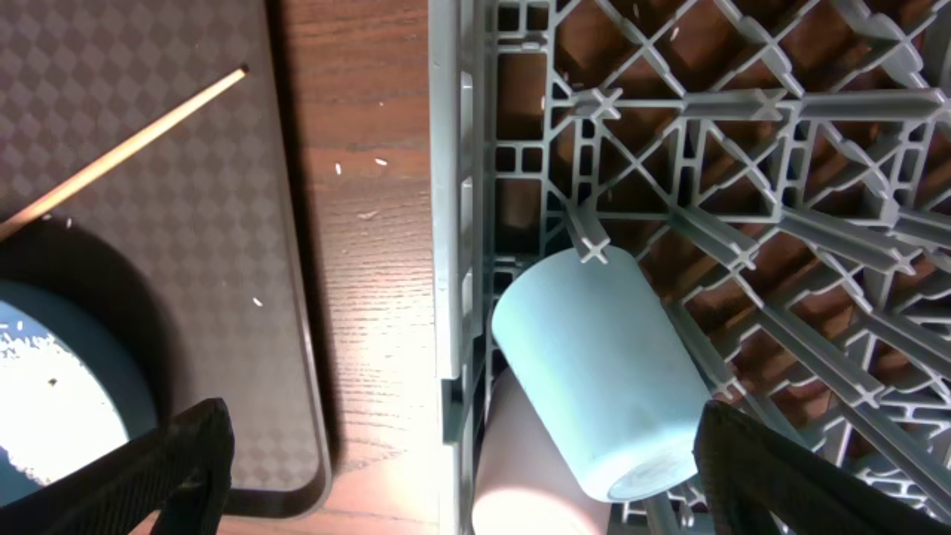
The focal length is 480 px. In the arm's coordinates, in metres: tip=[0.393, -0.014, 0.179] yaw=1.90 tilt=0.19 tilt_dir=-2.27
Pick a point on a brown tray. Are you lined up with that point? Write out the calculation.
Brown tray: at (167, 247)
Spot straight below the gripper: (505, 243)
Gap right in the picture ≈ -0.213 m
Gap up in the picture ≈ -0.011 m
Picture right, in the arm's axes = (cos(yaw), sin(yaw)) = (cos(1.90), sin(1.90)) = (-0.323, 0.946)
Picture up, in the arm's axes = (-sin(yaw), cos(yaw)) = (-0.946, -0.323)
Move = gap right × picture right + gap up × picture up = -0.213 × (-0.323, 0.946) + (-0.011) × (-0.946, -0.323) = (0.079, -0.198) m
Goal = tip + move = (0.393, -0.014) + (0.079, -0.198) = (0.472, -0.212) m
Distance to move = √(0.079² + (-0.198)²) = 0.213 m
Lined up (within 0.02 m)? 0.213 ≥ 0.02, so no
